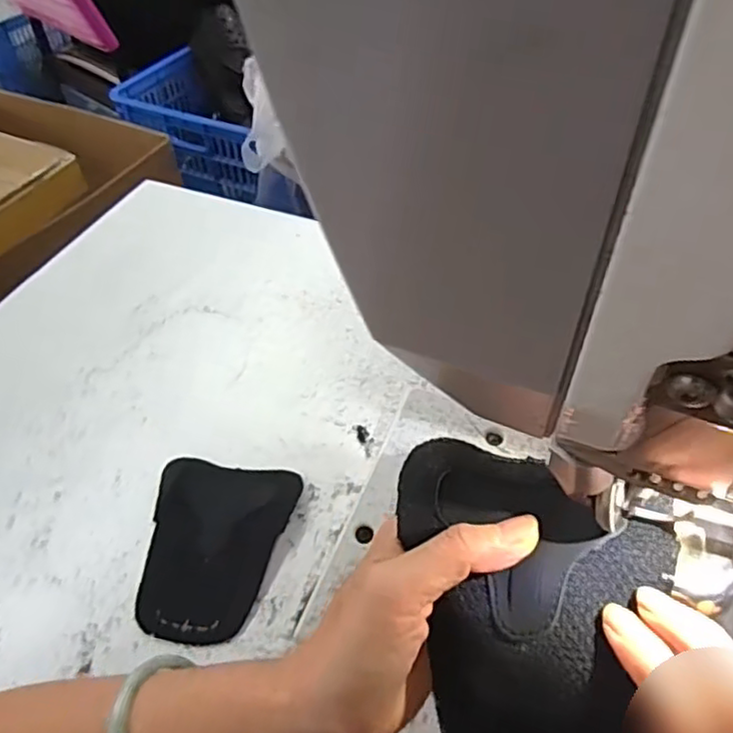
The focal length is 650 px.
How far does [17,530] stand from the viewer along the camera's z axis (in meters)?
0.46

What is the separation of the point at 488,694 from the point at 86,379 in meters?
0.40

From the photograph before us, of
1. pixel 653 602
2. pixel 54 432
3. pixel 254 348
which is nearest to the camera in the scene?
pixel 653 602

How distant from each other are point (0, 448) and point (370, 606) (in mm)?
390

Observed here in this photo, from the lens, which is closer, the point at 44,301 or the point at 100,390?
the point at 100,390

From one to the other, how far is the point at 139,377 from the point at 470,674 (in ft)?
1.18

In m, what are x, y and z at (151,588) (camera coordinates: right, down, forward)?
(-0.141, 0.146, 0.428)

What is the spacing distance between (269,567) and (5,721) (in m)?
0.17

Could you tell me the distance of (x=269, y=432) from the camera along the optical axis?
510 mm

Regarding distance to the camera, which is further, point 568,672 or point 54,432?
point 54,432

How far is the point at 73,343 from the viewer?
1.885ft

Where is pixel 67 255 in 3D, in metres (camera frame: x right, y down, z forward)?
(-0.298, -0.110, 0.649)

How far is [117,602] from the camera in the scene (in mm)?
422

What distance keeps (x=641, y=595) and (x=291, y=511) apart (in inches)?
10.82

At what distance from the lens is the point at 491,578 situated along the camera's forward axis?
24.6 centimetres

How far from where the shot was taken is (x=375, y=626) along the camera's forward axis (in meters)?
0.23

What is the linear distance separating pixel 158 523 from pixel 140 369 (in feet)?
0.51

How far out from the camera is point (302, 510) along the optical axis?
464mm

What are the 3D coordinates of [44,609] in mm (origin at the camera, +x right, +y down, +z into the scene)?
(-208, 157, 421)

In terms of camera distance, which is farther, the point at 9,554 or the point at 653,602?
the point at 9,554

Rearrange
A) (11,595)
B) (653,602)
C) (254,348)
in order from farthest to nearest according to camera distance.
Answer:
1. (254,348)
2. (11,595)
3. (653,602)

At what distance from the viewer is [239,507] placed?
1.495ft

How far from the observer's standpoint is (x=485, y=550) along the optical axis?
9.41 inches
